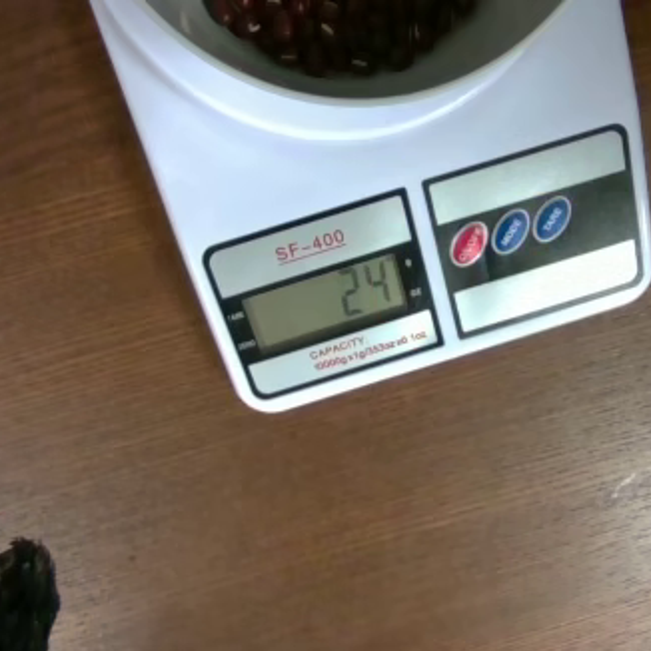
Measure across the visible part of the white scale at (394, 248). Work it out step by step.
Physical size ≈ 15.2 cm
Edge pixels: (167, 211), (630, 73)
Size in pixels = √((630 − 167)² + (211 − 73)²) = 483 px
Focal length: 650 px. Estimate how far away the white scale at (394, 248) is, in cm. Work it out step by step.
Distance = focal length × physical size / size in pixels = 650 × 15.2 / 483 = 20.5 cm
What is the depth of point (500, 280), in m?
0.222
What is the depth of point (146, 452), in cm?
24.3
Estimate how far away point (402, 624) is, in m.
0.272
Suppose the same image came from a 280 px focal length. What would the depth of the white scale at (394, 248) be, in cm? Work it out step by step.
Distance = focal length × physical size / size in pixels = 280 × 15.2 / 483 = 8.8 cm
